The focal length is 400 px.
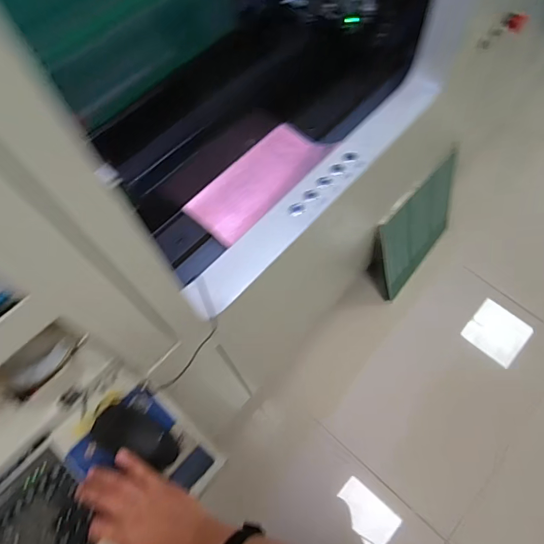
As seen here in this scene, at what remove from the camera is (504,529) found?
1.13m

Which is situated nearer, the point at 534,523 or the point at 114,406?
the point at 114,406

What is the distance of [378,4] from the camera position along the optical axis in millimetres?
922

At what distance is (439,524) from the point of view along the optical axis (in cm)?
124.7

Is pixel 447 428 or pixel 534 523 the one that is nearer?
pixel 534 523

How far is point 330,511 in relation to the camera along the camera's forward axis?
157.6 cm

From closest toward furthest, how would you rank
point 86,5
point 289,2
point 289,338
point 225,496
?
point 86,5 → point 289,2 → point 225,496 → point 289,338

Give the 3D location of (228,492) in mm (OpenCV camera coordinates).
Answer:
(-164, 874, 1571)

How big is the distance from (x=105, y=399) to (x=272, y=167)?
22.41 inches

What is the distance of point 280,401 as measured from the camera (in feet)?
5.71

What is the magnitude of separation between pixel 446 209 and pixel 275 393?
103.2 centimetres

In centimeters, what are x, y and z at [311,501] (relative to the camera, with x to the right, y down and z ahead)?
(16.3, 93.7, 158.3)

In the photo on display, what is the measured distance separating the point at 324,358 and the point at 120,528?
1.32 meters

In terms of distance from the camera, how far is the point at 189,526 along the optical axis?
44.3 centimetres

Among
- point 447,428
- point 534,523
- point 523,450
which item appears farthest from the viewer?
point 447,428

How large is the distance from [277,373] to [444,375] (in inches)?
27.65

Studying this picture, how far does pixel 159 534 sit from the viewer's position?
17.44 inches

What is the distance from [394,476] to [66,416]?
1.30 m

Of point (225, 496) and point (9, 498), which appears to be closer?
point (9, 498)

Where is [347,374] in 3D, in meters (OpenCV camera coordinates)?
(0.320, 0.436, 1.650)

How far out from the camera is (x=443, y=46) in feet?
2.57

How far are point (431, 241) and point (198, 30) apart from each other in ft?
3.42

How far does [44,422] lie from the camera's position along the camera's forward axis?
1.771 feet
